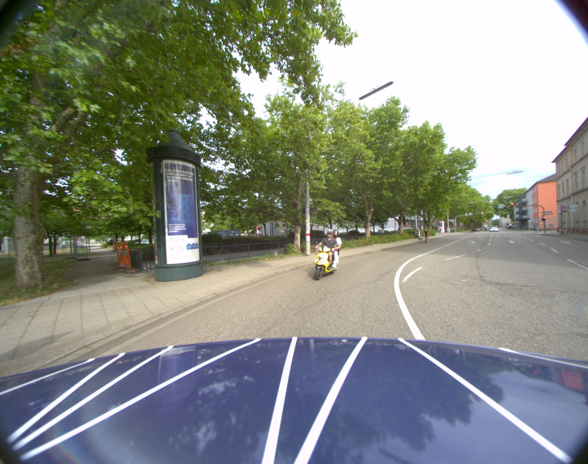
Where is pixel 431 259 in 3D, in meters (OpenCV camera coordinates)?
(7.69, 1.40, 11.62)

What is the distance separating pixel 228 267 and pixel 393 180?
1569cm

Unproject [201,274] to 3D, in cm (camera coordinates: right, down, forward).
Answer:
(-335, 145, 737)

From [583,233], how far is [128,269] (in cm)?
4804

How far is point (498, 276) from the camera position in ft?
23.6

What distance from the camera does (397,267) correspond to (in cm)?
948

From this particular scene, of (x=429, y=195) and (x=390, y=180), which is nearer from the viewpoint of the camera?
(x=390, y=180)

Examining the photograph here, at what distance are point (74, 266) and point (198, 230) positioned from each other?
1241 centimetres

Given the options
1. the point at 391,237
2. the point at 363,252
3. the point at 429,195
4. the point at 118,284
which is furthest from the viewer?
the point at 429,195

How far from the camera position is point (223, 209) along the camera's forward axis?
56.0ft

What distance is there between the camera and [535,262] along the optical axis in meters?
9.59

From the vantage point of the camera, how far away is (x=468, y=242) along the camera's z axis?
22421mm

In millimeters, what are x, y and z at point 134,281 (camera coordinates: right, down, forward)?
(-5992, 1777, 7692)

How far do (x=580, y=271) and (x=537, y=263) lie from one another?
6.24ft

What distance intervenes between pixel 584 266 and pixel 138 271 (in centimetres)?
1874

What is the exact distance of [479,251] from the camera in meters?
14.3

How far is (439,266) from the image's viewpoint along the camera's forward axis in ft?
30.8

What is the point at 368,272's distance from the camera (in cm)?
869

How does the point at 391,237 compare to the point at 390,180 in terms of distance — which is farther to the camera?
the point at 391,237

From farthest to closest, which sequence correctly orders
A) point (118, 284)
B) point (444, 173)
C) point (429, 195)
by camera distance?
point (429, 195), point (444, 173), point (118, 284)

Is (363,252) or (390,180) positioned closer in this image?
(363,252)

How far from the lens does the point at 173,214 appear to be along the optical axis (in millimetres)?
6661

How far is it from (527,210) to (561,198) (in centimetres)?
4024
